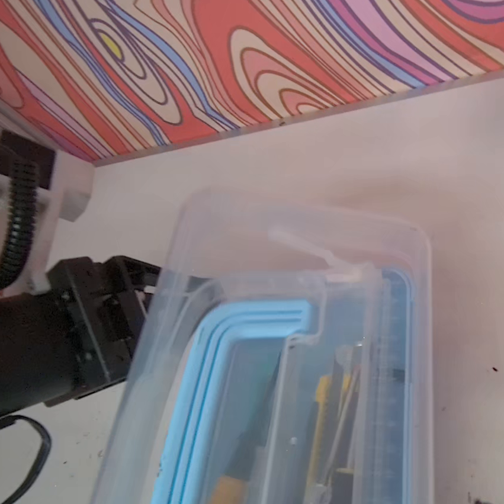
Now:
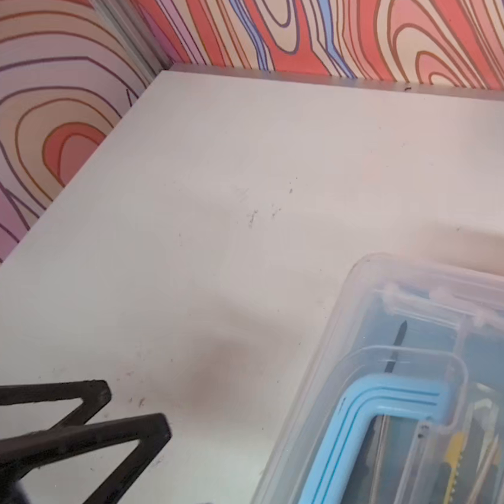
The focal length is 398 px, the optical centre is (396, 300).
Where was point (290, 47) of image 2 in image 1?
[176, 119]
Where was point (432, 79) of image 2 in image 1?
[300, 109]
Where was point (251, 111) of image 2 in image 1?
[154, 183]
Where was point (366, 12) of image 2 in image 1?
[225, 72]
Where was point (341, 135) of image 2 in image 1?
[230, 180]
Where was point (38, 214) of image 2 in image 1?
out of view
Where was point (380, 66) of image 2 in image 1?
[254, 112]
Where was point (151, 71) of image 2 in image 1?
hidden
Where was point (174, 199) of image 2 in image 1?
hidden
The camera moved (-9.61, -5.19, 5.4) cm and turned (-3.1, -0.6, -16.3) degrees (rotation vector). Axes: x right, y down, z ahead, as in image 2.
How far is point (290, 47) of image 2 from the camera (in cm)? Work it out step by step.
Same point in image 1: (176, 119)
Lens distortion: small, but non-square pixels can throw off triangulation
Estimated depth ≈ 54.3 cm
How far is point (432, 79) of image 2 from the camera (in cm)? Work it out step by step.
Same point in image 1: (300, 109)
Lens distortion: small, but non-square pixels can throw off triangulation
Estimated depth ≈ 50.0 cm
